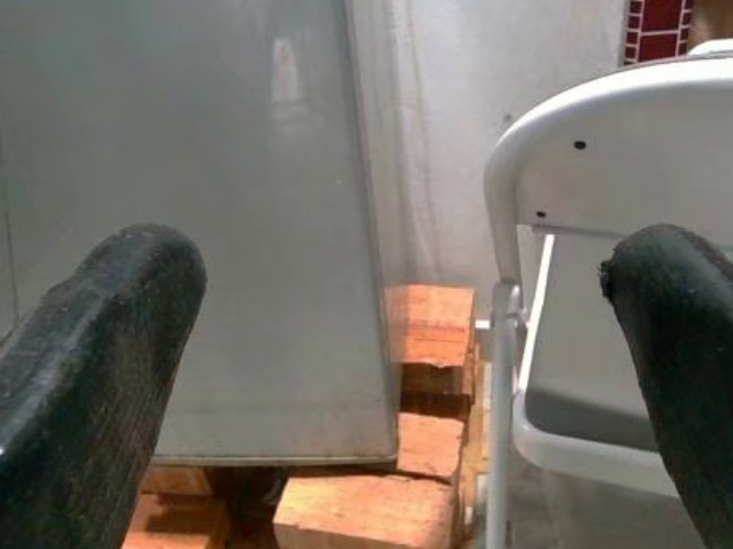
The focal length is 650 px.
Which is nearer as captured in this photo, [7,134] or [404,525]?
[7,134]

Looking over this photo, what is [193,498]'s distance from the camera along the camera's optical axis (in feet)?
3.160

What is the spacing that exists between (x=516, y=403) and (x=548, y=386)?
0.114 ft

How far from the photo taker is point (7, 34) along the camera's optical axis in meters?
0.531

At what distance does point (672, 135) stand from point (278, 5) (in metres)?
0.310

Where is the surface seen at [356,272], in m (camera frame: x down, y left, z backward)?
(-0.003, 0.011, -0.648)

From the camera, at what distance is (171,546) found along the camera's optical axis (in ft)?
2.974

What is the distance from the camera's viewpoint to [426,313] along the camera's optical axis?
1.005 metres

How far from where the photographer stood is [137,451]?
79mm

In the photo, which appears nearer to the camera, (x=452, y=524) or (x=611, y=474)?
(x=611, y=474)

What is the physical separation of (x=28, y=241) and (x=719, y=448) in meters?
0.702

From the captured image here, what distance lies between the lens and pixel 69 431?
63 mm

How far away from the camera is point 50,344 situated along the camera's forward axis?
6.6 centimetres

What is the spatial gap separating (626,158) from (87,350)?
40.3 cm

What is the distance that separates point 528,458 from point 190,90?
449 mm

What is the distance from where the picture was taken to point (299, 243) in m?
0.633

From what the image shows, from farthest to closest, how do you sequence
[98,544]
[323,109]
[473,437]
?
[473,437]
[323,109]
[98,544]

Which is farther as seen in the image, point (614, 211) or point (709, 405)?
point (614, 211)

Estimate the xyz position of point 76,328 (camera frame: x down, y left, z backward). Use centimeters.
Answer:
(0.6, 3.1, -6.8)

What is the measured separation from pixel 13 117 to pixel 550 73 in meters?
0.692

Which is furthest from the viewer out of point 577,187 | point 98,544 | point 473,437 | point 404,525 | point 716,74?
point 473,437

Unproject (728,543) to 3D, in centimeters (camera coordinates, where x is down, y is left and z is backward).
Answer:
(3.1, -4.1, -7.7)

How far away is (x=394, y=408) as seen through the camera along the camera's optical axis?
30.74 inches
